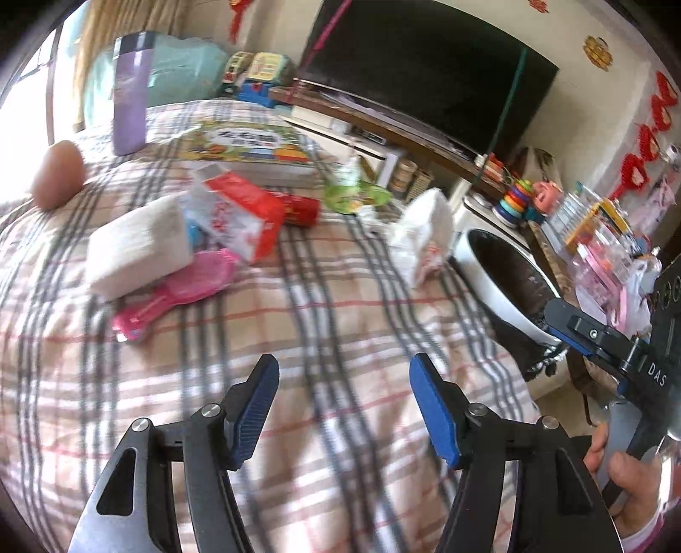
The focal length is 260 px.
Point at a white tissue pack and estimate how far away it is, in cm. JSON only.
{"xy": [138, 246], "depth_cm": 12.1}
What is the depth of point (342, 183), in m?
0.292
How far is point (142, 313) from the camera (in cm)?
13.0
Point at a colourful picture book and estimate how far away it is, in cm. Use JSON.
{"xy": [247, 146], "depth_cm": 27.5}
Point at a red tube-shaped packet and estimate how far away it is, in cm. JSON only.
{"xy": [300, 209], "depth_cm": 22.0}
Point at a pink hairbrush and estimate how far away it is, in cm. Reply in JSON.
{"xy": [178, 293], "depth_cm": 14.5}
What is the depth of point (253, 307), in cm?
16.4
